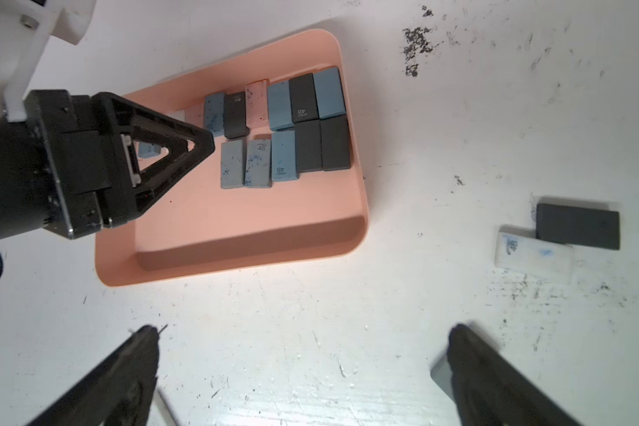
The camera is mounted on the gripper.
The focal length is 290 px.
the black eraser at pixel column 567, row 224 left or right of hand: Right
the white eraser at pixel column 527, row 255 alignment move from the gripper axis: Right: 16.0 cm; down: 5.5 cm
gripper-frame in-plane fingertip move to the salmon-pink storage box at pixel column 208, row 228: Left: 9.9 cm; down: 9.2 cm
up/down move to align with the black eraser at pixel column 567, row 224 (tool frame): Down: 3.4 cm
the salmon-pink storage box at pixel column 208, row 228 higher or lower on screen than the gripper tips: Higher
